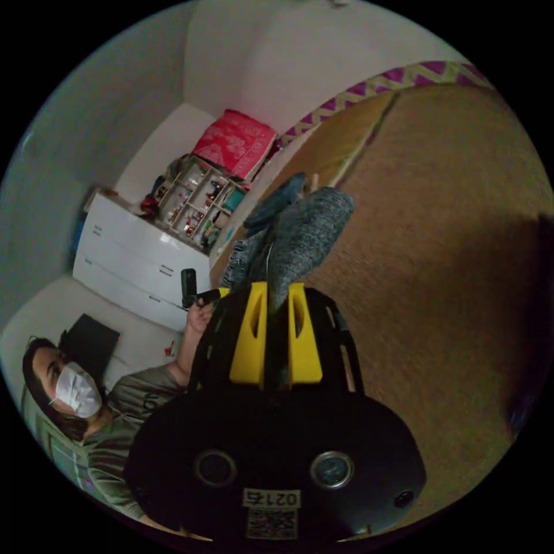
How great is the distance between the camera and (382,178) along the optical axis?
0.434 m

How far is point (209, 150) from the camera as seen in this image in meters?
2.285

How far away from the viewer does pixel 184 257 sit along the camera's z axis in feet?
8.552

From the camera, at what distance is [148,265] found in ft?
7.960

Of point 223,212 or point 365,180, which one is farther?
point 223,212

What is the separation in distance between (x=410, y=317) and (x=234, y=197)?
11.608 feet

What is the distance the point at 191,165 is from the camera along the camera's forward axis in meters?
2.569

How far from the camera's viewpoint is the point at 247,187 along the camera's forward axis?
2813mm

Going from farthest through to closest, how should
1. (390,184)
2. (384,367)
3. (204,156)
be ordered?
(204,156) → (390,184) → (384,367)

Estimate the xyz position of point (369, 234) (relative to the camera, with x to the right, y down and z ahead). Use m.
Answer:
(0.253, -0.131, 0.403)

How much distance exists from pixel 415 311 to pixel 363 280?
146 millimetres

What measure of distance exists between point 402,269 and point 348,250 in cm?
17.1

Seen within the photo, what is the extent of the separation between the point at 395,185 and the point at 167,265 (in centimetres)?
323.7

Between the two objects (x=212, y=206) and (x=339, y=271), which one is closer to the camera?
(x=339, y=271)

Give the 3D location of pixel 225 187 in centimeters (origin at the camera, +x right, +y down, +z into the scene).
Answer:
(-109.7, -190.6, 292.0)

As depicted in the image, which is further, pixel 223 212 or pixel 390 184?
pixel 223 212

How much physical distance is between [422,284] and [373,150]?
2.221ft

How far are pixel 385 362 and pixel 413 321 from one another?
0.309 ft

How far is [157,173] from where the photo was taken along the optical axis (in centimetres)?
233.2

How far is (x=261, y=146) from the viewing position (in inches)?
93.45

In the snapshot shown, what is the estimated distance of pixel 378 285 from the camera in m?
0.329

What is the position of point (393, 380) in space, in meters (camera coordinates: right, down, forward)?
(0.207, 0.180, 0.219)

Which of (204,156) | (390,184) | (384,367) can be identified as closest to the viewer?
(384,367)
